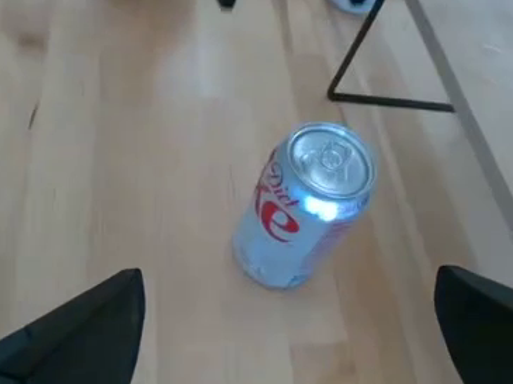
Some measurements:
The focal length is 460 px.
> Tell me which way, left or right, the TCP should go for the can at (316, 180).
In the photo, the can at (316, 180) is found to the right of the gripper.
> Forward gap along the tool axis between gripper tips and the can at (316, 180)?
In the gripper's forward direction, the gap from the tips to the can at (316, 180) measures 14.8 cm.
